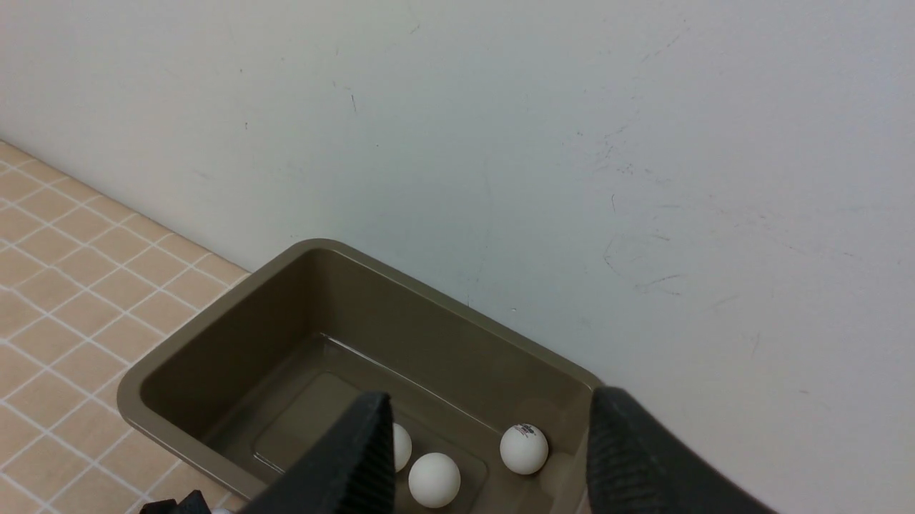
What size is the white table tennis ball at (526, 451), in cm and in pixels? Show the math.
Physical size ≈ 4.0 cm
Endpoints: (506, 431), (541, 466)
Size in the image = sqrt((541 - 506)^2 + (466 - 431)^2) = 49 px
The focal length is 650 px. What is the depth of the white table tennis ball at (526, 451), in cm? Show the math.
Depth = focal length * physical size / size in the image = 650 * 4.0 / 49 = 53.1 cm
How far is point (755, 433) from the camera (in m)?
0.494
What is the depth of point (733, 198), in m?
0.406
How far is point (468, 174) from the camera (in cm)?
48.2
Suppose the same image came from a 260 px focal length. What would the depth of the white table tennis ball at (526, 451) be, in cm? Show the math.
Depth = focal length * physical size / size in the image = 260 * 4.0 / 49 = 21.2 cm
